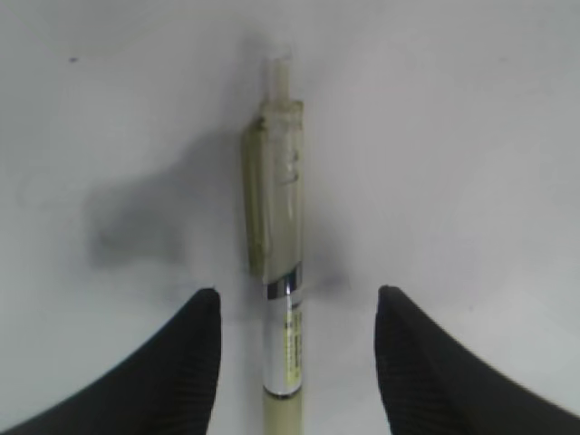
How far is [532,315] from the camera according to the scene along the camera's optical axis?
139 millimetres

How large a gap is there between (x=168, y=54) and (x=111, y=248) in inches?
2.12

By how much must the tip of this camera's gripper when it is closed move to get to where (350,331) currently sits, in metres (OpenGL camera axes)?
(0.016, -0.008, -0.016)

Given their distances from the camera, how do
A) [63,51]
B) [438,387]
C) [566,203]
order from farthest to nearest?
[566,203]
[63,51]
[438,387]

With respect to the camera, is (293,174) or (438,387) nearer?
(438,387)

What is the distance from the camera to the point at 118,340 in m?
0.132

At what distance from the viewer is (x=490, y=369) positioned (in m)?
0.080

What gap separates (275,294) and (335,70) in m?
0.060

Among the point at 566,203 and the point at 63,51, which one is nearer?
the point at 63,51

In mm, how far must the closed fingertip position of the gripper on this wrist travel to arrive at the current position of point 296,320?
2

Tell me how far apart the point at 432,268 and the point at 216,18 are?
9.0 cm

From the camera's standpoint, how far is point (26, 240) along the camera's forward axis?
119 millimetres

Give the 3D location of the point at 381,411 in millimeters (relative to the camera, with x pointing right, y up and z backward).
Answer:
(30, -69, -148)

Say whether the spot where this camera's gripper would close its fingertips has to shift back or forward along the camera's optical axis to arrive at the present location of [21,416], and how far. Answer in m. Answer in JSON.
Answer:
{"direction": "forward", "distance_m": 0.018}

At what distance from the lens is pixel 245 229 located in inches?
4.83

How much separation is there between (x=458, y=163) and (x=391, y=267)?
0.035m

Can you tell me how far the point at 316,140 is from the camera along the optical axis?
11.5 cm

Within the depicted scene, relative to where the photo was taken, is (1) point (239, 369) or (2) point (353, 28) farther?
(1) point (239, 369)

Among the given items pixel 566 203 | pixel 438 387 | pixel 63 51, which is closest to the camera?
pixel 438 387

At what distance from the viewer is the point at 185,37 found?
105 mm

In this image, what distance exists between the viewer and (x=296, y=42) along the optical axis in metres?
0.107

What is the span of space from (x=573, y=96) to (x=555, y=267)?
0.165 feet

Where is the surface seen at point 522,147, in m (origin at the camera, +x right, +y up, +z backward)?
(0.062, 0.015, -0.120)

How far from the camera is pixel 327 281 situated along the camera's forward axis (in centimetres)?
13.0

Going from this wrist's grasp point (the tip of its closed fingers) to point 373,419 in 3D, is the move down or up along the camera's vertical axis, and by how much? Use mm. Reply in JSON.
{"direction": "down", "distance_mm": 40}

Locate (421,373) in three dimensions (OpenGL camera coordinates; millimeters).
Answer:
(24, -32, -84)

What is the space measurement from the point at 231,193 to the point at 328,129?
31mm
